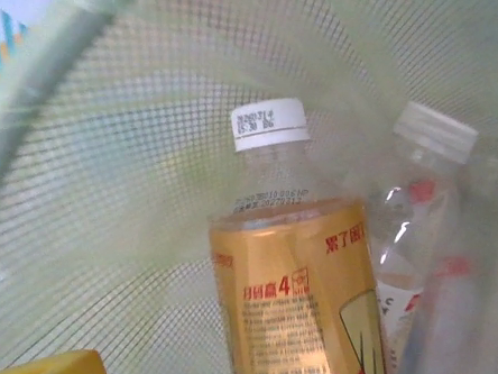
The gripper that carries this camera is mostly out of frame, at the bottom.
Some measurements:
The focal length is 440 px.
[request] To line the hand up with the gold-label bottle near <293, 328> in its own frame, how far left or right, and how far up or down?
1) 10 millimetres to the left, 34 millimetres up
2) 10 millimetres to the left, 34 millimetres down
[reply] 2) 10 millimetres to the left, 34 millimetres down
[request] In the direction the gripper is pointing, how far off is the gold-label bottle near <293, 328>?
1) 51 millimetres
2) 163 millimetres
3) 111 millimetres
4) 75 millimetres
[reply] 1) 51 millimetres
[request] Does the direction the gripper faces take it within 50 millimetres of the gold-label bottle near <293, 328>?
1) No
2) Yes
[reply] 2) Yes
